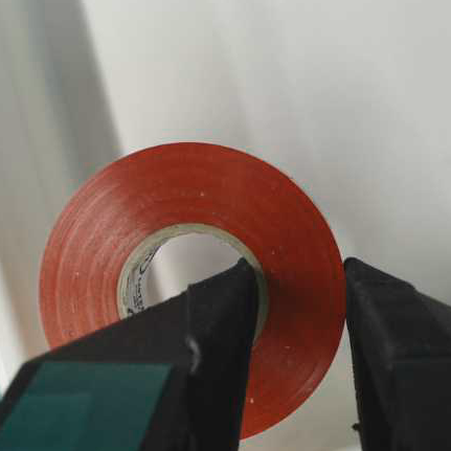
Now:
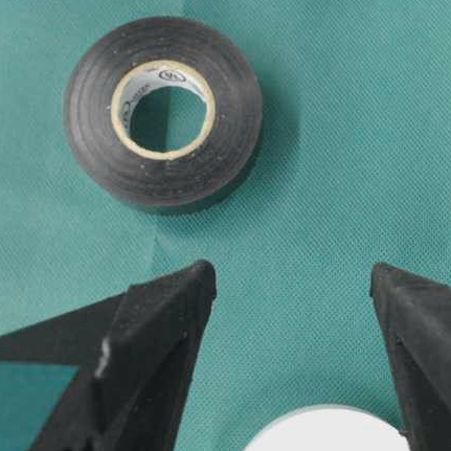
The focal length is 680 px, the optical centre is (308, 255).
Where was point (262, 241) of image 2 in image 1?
out of view
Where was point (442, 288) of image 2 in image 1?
on the gripper
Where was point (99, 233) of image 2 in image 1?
out of view
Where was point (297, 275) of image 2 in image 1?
out of view
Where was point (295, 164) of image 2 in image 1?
out of view
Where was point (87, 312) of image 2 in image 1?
on the gripper
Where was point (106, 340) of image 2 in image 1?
on the gripper
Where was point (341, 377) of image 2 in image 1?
out of view
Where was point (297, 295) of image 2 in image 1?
out of view
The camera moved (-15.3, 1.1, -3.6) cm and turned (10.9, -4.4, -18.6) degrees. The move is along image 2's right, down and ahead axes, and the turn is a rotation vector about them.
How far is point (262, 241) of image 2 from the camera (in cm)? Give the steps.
In image 1: out of view, so can't triangulate
Depth by eye ≈ 25.4 cm
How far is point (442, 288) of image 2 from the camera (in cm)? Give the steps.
In image 1: it moves with the camera, so can't triangulate
Depth by eye ≈ 13.1 cm
